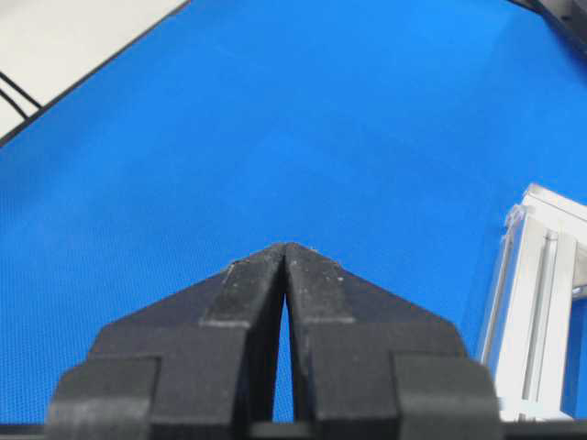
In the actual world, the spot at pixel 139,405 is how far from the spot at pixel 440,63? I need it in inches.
About 16.1 in, straight-line.
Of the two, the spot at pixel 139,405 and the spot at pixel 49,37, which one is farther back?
It would be the spot at pixel 49,37.
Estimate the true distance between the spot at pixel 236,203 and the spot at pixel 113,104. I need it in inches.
Estimated: 3.8 in.
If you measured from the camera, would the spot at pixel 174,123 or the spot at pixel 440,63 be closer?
Going with the spot at pixel 174,123.
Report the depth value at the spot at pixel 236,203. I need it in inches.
The camera is 12.1 in from the spot at pixel 236,203.
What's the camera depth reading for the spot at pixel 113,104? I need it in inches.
I'd say 13.2 in.
